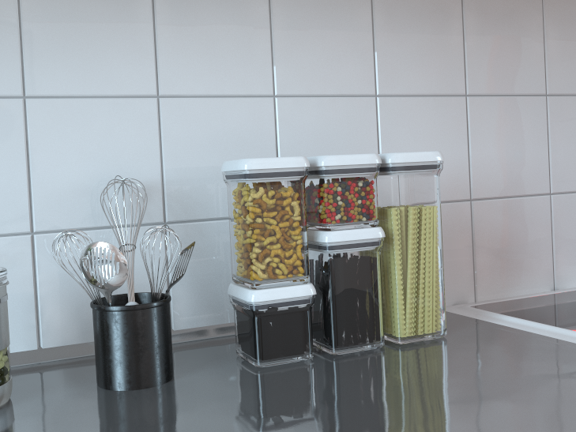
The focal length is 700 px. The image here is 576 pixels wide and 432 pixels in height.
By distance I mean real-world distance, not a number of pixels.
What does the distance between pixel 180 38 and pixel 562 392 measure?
27.3 inches

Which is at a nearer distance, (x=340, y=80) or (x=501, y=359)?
(x=501, y=359)

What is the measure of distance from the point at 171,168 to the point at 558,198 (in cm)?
76

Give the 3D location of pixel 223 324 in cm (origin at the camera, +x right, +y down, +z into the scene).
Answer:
(-10, 17, 107)

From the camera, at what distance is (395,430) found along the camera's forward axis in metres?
0.65

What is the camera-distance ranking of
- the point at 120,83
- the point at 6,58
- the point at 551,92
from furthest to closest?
the point at 551,92, the point at 120,83, the point at 6,58

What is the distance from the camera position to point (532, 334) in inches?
38.8

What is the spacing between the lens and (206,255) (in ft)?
3.47

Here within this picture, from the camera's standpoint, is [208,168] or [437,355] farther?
[208,168]

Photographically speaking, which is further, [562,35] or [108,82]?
[562,35]

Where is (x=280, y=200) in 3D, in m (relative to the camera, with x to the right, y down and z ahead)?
(-0.01, -0.02, 0.87)

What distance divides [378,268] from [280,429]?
33 cm

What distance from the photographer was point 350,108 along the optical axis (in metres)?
1.15

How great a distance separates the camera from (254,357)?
0.88 m

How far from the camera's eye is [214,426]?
2.21ft

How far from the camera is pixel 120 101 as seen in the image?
3.26ft

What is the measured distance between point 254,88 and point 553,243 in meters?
0.67

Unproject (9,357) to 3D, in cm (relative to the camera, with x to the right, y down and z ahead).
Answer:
(-31, 16, 78)

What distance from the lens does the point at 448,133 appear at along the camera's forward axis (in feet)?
4.06

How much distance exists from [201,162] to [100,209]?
0.17 metres

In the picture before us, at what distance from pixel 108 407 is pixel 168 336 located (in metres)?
0.12

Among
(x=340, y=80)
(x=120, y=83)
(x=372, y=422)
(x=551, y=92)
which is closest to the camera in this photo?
(x=372, y=422)

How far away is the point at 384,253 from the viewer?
0.97 metres
